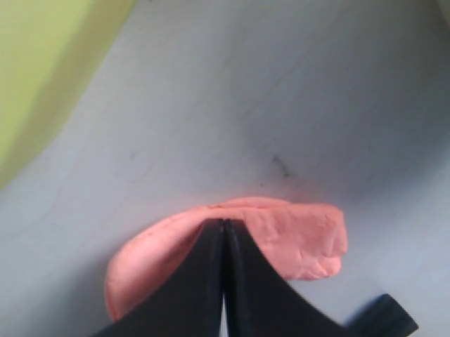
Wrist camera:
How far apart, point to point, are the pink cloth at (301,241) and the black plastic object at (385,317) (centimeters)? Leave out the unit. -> 5.7
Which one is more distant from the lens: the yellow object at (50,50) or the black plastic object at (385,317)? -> black plastic object
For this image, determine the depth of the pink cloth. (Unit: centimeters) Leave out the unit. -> 11.9
